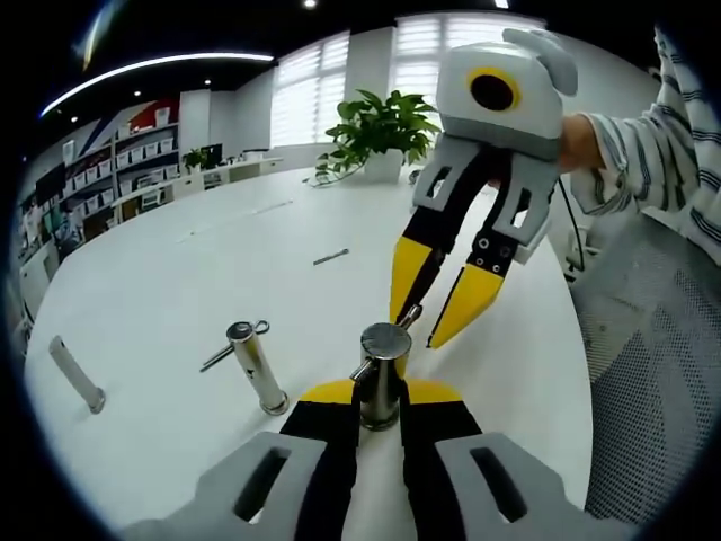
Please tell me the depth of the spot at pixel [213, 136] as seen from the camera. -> About 349.0 cm
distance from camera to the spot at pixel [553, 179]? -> About 10.1 cm
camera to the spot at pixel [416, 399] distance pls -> About 8.7 cm
